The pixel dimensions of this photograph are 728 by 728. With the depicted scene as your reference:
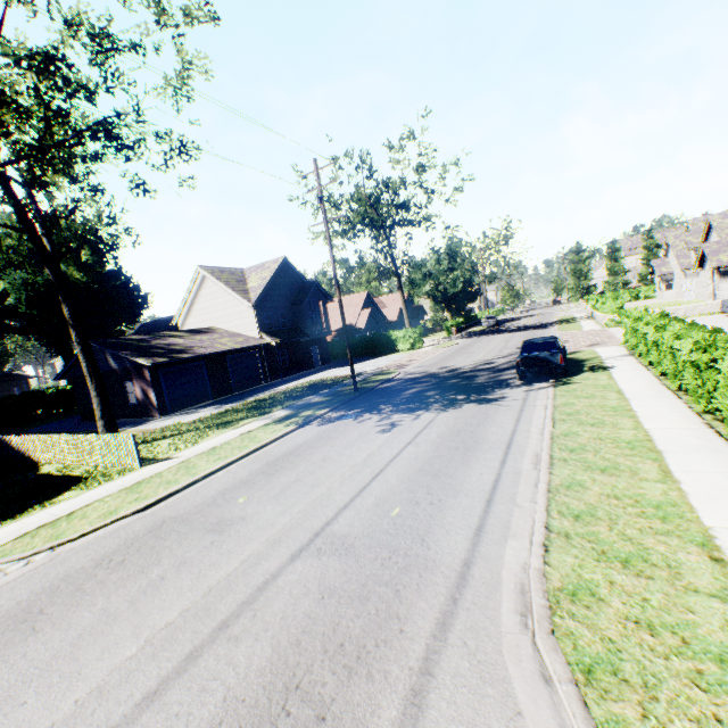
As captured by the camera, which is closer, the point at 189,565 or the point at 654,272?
the point at 189,565

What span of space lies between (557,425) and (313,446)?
7.13 meters

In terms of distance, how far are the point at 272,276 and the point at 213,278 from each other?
16.7ft

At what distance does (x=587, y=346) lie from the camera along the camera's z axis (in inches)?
837

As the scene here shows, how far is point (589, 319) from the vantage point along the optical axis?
3756 cm

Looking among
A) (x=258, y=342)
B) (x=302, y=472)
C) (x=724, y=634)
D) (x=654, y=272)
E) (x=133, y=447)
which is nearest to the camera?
(x=724, y=634)

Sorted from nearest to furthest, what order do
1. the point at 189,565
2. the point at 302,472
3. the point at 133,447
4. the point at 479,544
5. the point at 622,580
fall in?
the point at 622,580 < the point at 479,544 < the point at 189,565 < the point at 302,472 < the point at 133,447

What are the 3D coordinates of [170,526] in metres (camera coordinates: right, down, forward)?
(-4.21, 3.52, 7.89)

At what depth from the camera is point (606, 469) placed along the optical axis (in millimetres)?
6867

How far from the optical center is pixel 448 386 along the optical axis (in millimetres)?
17281

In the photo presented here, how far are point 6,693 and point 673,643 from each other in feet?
24.1

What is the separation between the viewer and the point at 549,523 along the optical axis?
5547 mm

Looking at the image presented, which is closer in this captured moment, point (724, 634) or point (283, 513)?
point (724, 634)

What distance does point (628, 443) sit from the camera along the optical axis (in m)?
7.80

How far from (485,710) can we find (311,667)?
1.81 m

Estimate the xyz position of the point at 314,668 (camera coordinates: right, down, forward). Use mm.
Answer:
(-534, 3287, 3932)

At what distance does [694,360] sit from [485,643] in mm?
9219

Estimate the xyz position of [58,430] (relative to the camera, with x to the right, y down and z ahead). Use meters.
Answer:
(-21.26, 4.63, 25.34)

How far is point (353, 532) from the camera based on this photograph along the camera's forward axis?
6.42m

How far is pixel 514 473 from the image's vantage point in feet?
24.8

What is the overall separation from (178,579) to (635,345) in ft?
61.6

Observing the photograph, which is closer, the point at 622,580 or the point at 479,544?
the point at 622,580

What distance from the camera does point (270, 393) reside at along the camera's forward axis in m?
25.5
